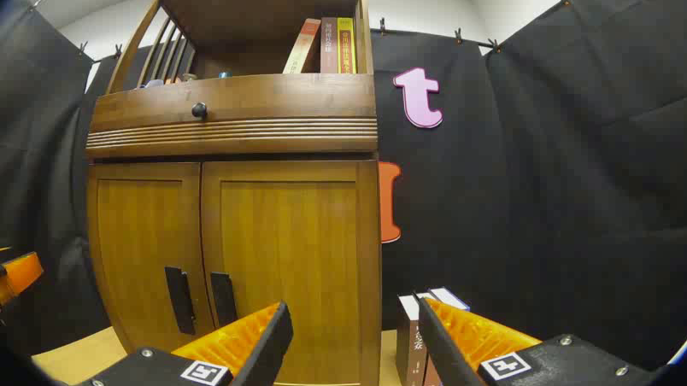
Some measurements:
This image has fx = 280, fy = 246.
**Question:** Compared with the surface at [202, 312], is the surface at [383, 256] closer to the camera?
a) Yes
b) No
**Answer:** b

**Question:** Tell me how far into the scene the surface at [279, 323] sits, measured from the camera.
a) 0.129 meters
b) 0.197 meters
c) 0.085 meters
d) 0.299 meters
**Answer:** a

**Question:** How much extra distance from the camera does the surface at [212, 60] have compared with the surface at [374, 105]?
a) 0.414 meters
b) 0.196 meters
**Answer:** a

**Question:** If I drew a straight line from the surface at [202, 312] to the surface at [279, 323], how long would it be?
a) 1.192 meters
b) 0.371 meters
c) 0.665 meters
**Answer:** b

**Question:** What's the z-distance of the surface at [388, 124] from the camera?
a) 0.513 meters
b) 0.967 meters
c) 0.272 meters
**Answer:** b

**Question:** How far does the surface at [386, 213] lie from the point of view of this shot?
a) 1.437 meters
b) 0.943 meters
**Answer:** b

**Question:** what is distance between the surface at [374, 105] and the surface at [383, 256]
a) 0.364 meters
b) 0.674 meters
c) 0.196 meters
**Answer:** b

